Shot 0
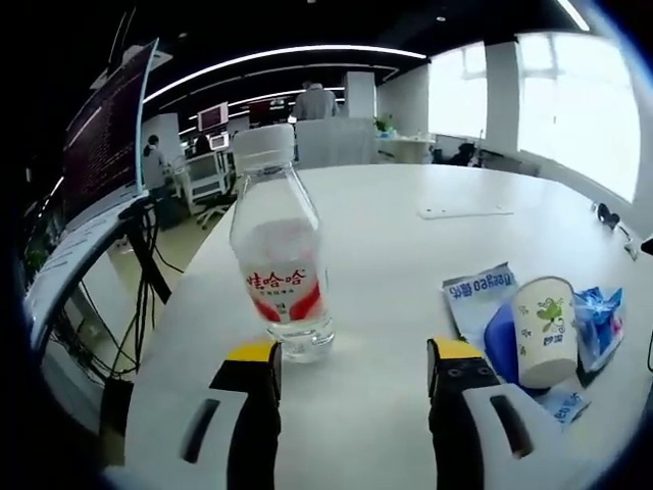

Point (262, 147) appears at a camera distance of 8.9 cm.
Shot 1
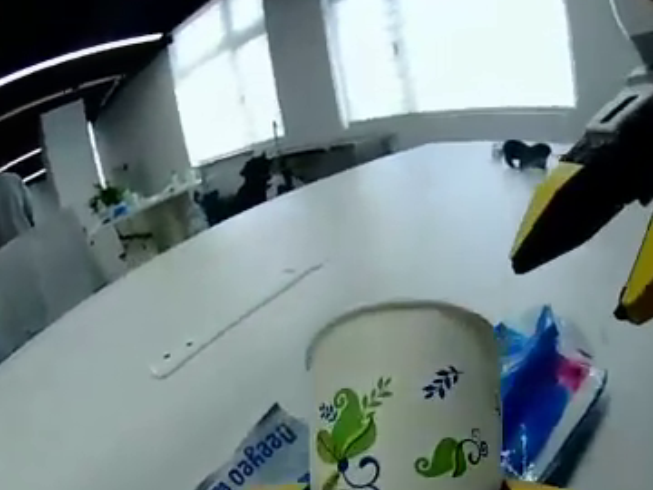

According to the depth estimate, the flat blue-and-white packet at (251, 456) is 23.1 cm from the camera.
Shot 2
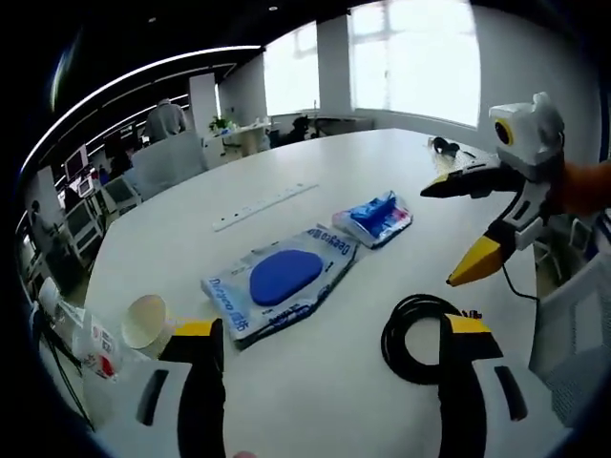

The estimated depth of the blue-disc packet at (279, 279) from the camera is 25.8 cm.
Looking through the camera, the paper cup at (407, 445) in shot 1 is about 8.2 cm away.
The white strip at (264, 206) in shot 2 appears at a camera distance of 45.6 cm.
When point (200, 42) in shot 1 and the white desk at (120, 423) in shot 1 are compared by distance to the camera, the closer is the white desk at (120, 423) in shot 1.
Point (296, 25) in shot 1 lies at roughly 281.1 cm from the camera.
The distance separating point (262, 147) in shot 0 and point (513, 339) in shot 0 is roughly 25.0 cm.
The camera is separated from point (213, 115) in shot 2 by 410.5 cm.
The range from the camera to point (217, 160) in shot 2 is 266.1 cm.
